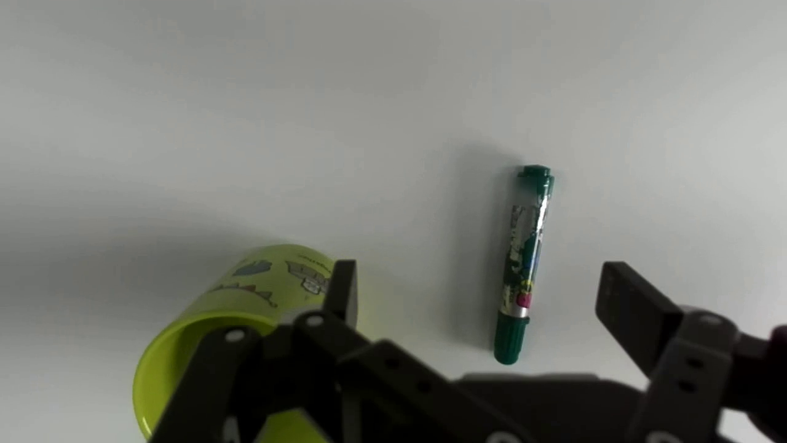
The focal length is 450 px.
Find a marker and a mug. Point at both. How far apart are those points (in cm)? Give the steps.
Marker: pixel (523, 264), depth: about 25.5 cm
Mug: pixel (265, 274), depth: about 21.4 cm
Offset in the image plane: about 13.4 cm
Depth offset = 25.5 - 21.4 = 4.1 cm
Straight-line distance = sqrt(offset in the image plane^2 + depth offset^2) = sqrt(13.4^2 + 4.1^2) = 14.0 cm
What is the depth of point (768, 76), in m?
0.246
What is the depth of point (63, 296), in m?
0.276
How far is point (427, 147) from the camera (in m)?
0.254
